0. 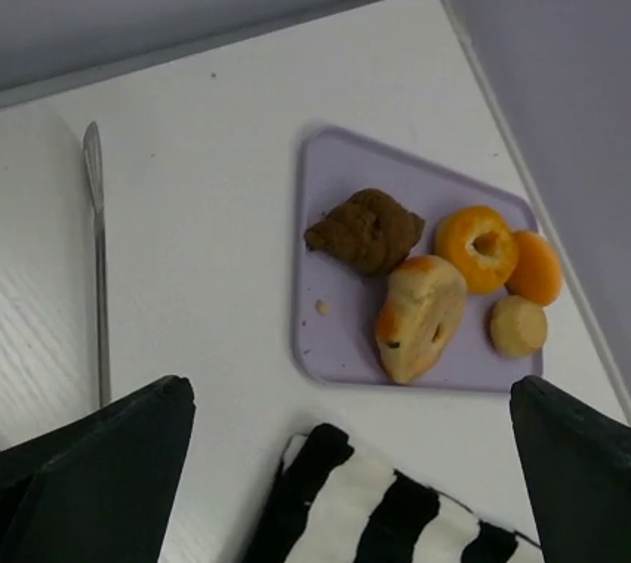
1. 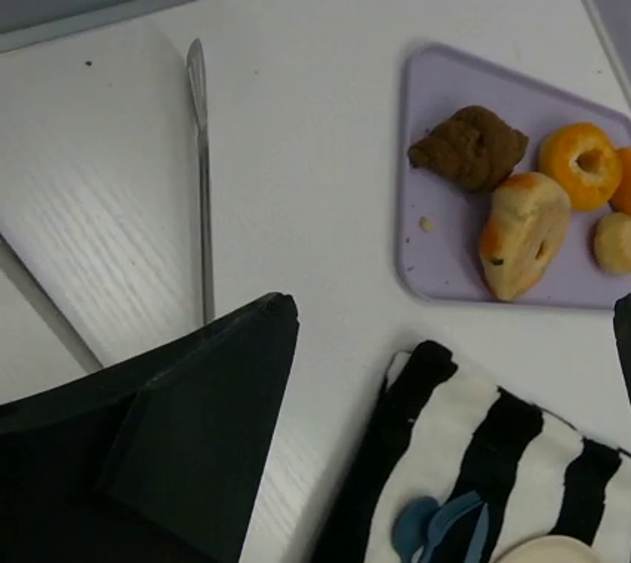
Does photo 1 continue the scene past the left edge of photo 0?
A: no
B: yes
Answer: B
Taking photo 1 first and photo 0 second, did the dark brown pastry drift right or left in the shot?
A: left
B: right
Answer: A
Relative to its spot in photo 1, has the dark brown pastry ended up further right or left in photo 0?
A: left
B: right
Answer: A
